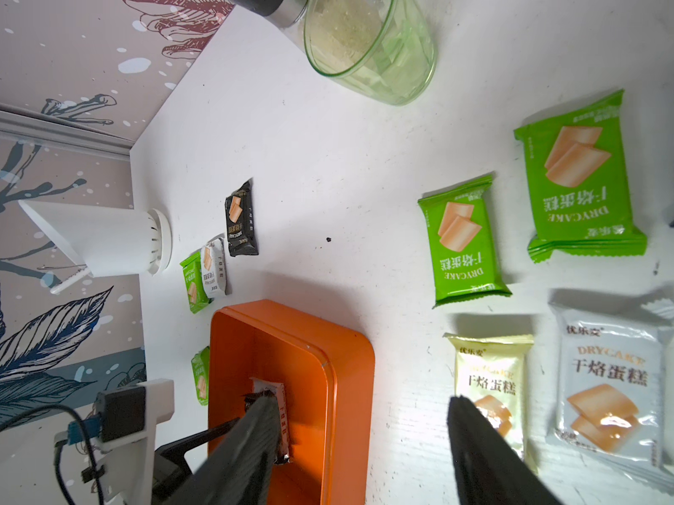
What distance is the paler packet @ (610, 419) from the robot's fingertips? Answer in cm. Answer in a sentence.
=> Measured at the fingertips, my distance to the paler packet @ (610, 419) is 14.8 cm.
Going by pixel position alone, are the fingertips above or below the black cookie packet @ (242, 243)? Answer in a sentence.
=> The fingertips appear below the black cookie packet @ (242, 243) in the image.
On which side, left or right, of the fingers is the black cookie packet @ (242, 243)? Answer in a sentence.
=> To center on the black cookie packet @ (242, 243), the arm must translate left.
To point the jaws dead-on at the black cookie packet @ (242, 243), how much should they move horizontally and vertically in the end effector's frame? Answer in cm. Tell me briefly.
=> Move 15.2 cm to the left and 6.7 cm down.
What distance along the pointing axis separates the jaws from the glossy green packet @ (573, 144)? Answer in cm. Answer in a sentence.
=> Looking down the gripper's axis, the fingertips are behind the glossy green packet @ (573, 144) by 10.5 cm.
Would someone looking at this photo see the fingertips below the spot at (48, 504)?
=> No.
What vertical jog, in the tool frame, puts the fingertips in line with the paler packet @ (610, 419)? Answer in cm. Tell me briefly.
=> It's 5.4 cm down in the gripper's frame.
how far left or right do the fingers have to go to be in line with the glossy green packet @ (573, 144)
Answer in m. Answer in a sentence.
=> The arm's lateral step to align the jaws with the glossy green packet @ (573, 144) is 0.119 m to the right.
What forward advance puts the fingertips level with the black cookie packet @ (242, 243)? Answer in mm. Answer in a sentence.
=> The approach-axis offset between the TCP and the black cookie packet @ (242, 243) is 266 mm.
